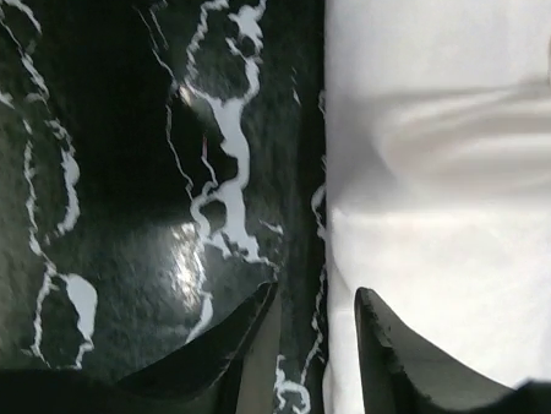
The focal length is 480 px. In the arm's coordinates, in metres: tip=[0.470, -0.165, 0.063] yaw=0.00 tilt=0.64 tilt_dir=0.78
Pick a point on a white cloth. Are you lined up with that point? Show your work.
White cloth: at (519, 85)
Spot straight below the gripper: (264, 241)
Gap right in the picture ≈ 0.108 m
Gap up in the picture ≈ 0.055 m
Picture right, in the arm's axes = (cos(yaw), sin(yaw)) = (cos(0.00), sin(0.00)) = (1.000, 0.000)
Picture up, in the arm's axes = (-sin(yaw), cos(yaw)) = (0.000, 1.000)
Move = gap right × picture right + gap up × picture up = 0.108 × (1.000, 0.000) + 0.055 × (0.000, 1.000) = (0.108, 0.055) m
Goal = tip + move = (0.470, -0.165) + (0.108, 0.055) = (0.578, -0.110) m
Length of the move = √(0.108² + 0.055²) = 0.121 m
Lined up (within 0.02 m)? 0.121 ≥ 0.02, so no
